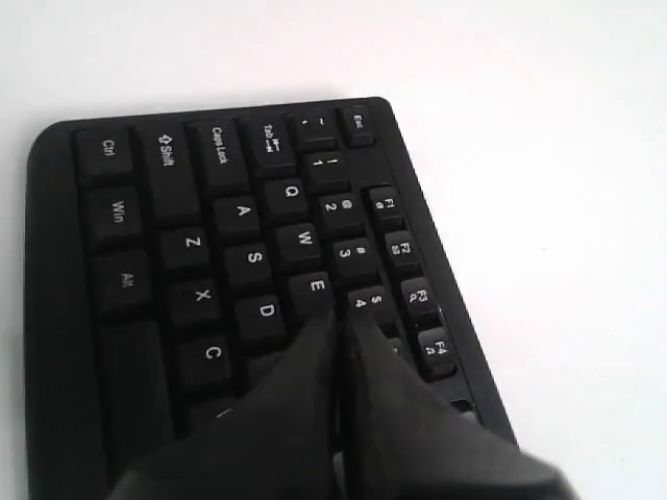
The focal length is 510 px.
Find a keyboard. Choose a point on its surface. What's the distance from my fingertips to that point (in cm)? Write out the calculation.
Where the fingertips would meet: at (339, 373), depth: about 12.0 cm
Keyboard: at (189, 234), depth: about 17.4 cm
Forward = object depth - fingertip depth = 17.4 - 12.0 = 5.4 cm
Right of the fingertips: about -5.0 cm
Down from the fingertips: about -3.2 cm
Straight-line distance = sqrt(forward^2 + right^2 + down^2) = sqrt(5.4^2 + (-5.0)^2 + (-3.2)^2) = 8.0 cm
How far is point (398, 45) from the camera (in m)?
0.270
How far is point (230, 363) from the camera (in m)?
0.161
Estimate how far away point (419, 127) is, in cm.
25.1
